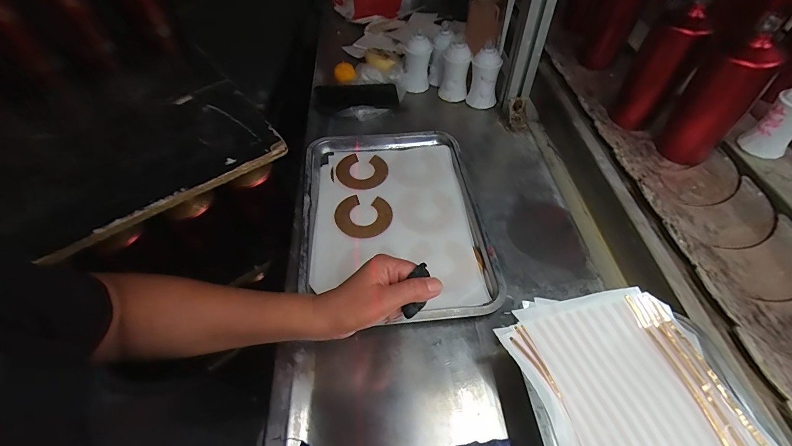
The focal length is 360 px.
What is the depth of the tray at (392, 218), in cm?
53.3
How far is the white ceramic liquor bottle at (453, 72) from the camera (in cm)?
71.8
